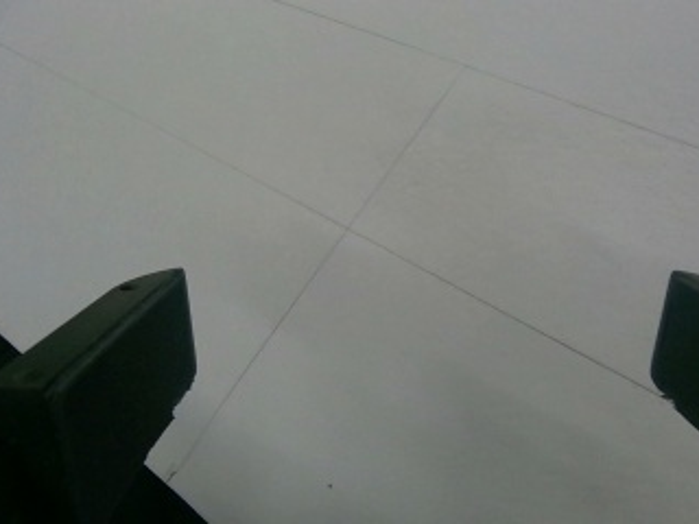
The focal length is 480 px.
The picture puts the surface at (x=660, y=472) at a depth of 0.133 m.
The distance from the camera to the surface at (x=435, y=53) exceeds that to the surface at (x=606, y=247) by 0.051 m.
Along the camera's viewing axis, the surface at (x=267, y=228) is 0.196 m out.
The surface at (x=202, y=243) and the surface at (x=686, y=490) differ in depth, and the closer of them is the surface at (x=686, y=490).
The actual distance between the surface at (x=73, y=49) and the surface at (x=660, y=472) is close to 0.328 m.
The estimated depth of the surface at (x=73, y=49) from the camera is 0.266 m.
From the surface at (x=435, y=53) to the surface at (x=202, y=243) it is 0.134 m.
